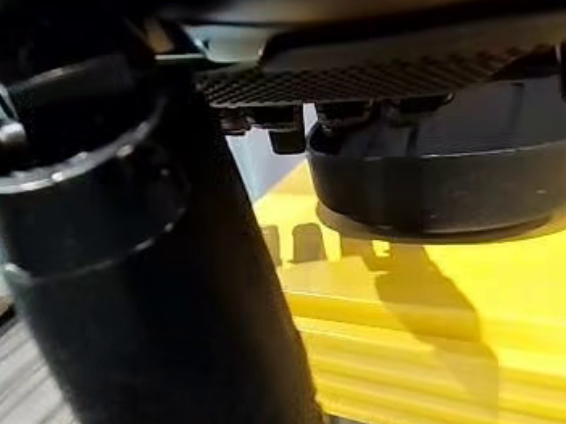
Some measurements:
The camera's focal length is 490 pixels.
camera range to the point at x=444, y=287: 20 centimeters
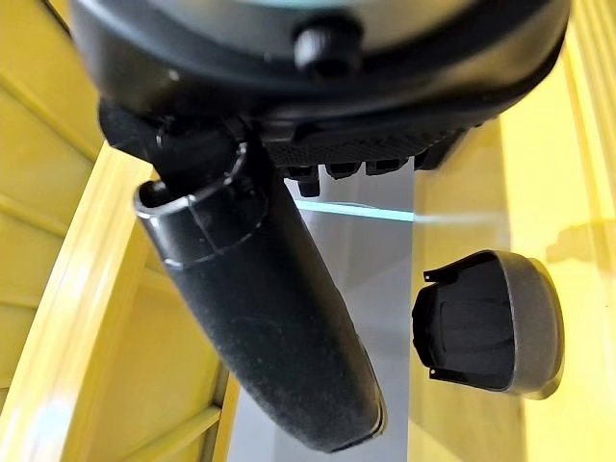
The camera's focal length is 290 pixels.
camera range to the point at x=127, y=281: 23 centimeters
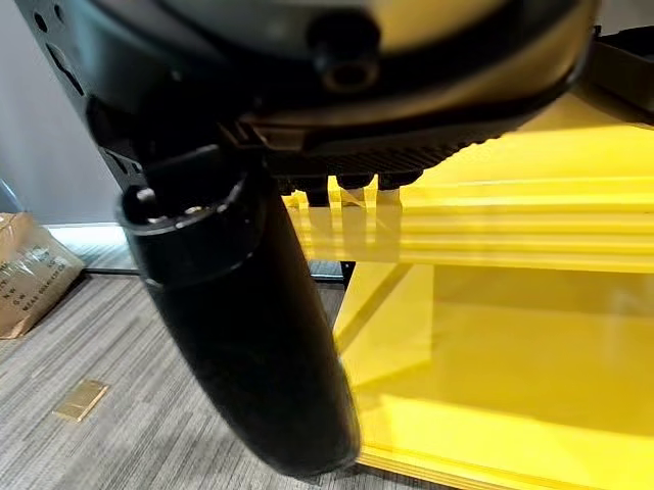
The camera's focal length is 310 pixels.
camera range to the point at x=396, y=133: 6 centimeters
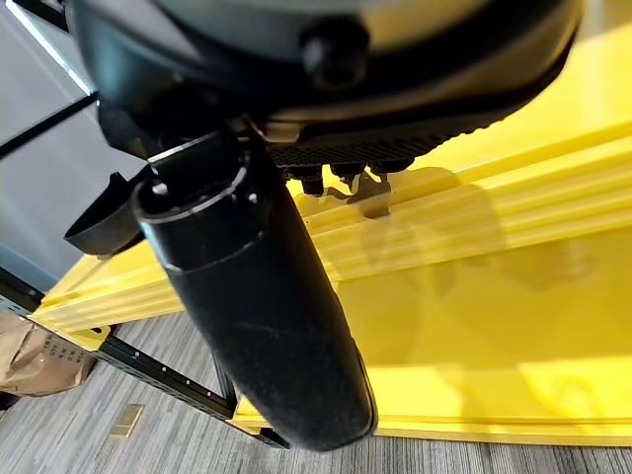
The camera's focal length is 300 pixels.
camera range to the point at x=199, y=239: 6 centimeters
